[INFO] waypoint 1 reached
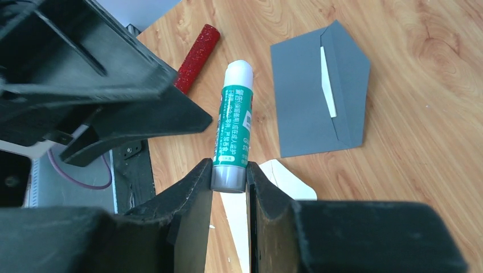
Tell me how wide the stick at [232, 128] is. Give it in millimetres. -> Around 18 millimeters across.
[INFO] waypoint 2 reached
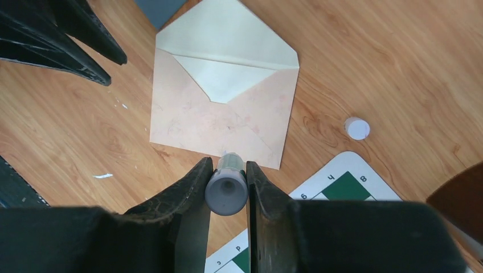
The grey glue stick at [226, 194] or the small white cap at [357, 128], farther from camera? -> The small white cap, by depth.
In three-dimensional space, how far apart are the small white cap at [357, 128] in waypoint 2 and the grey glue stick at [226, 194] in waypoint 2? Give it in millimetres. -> My estimate is 172 millimeters.
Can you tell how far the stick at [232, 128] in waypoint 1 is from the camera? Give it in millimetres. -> Close to 132 millimeters.
